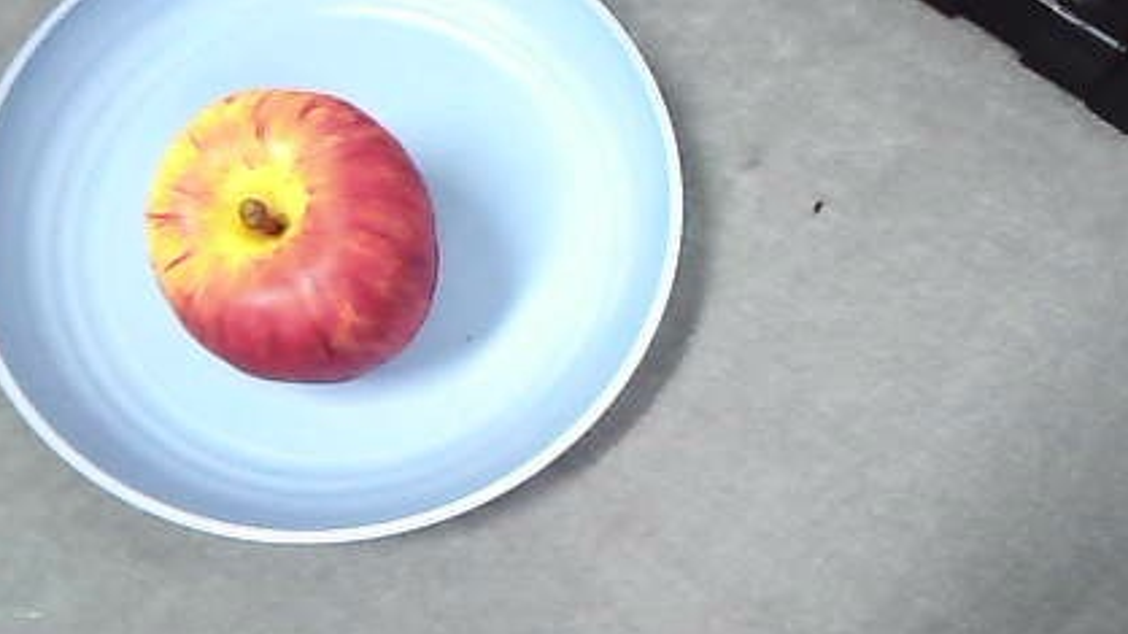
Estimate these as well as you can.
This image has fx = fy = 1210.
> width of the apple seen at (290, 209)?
6.8 centimetres
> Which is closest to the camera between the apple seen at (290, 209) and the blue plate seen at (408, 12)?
The apple
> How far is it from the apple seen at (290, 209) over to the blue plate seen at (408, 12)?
12.6 centimetres
